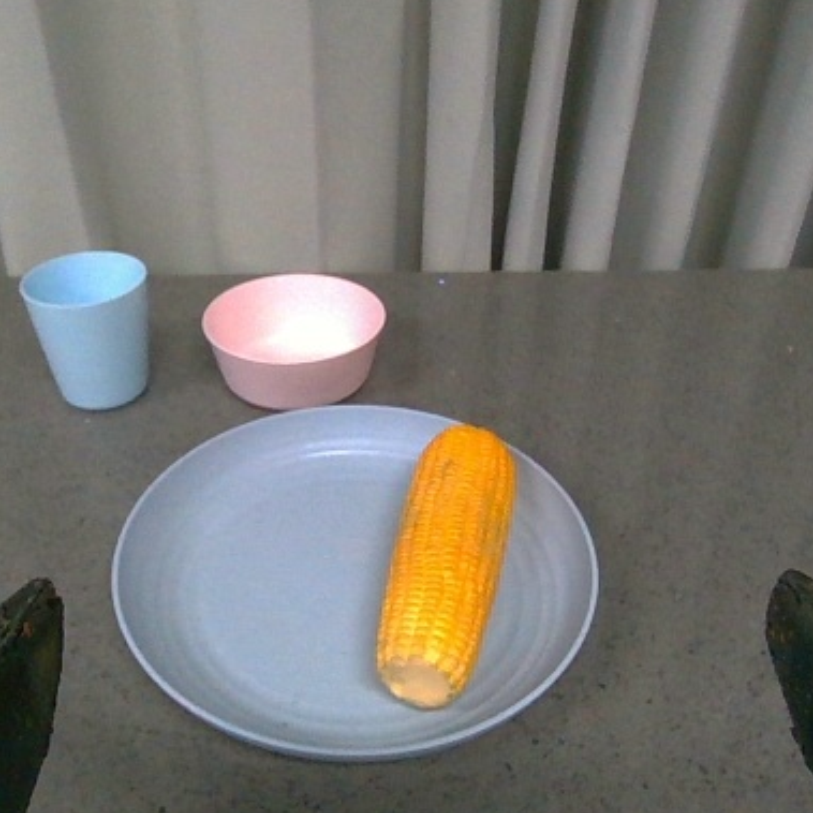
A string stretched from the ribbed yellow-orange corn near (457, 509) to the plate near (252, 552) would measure 11 cm.
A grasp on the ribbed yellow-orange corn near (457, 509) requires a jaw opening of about 5 cm.
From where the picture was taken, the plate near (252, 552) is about 43 cm away.
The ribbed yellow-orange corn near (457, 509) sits 39 cm from the camera.
